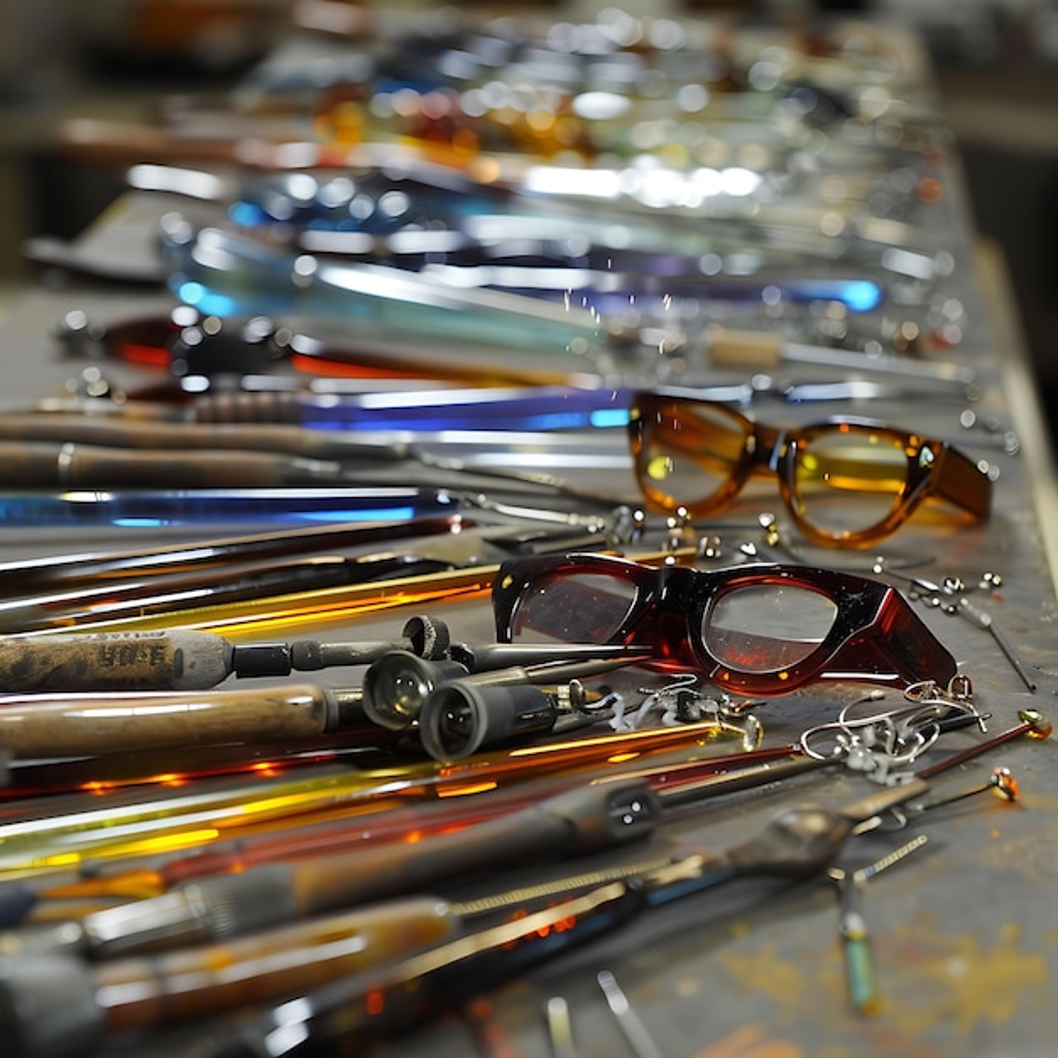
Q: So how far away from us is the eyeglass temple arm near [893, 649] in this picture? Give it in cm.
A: I'd estimate 86 centimeters.
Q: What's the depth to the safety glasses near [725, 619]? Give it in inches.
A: It's about 34 inches away.
